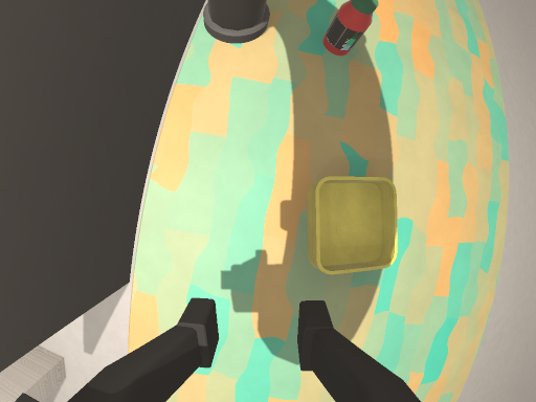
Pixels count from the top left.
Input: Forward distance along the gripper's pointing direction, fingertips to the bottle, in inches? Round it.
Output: 8 in.
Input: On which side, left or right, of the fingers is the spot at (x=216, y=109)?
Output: Left.
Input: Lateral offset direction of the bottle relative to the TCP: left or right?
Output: Right.
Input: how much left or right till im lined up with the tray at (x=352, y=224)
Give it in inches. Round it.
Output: Right by 4 in.
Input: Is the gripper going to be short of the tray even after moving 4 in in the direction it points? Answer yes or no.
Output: Yes.
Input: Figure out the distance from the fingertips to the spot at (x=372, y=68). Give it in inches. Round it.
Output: 15 in.
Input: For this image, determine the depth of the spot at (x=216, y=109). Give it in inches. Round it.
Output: 12 in.
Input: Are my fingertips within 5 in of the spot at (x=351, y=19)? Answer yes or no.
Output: No.
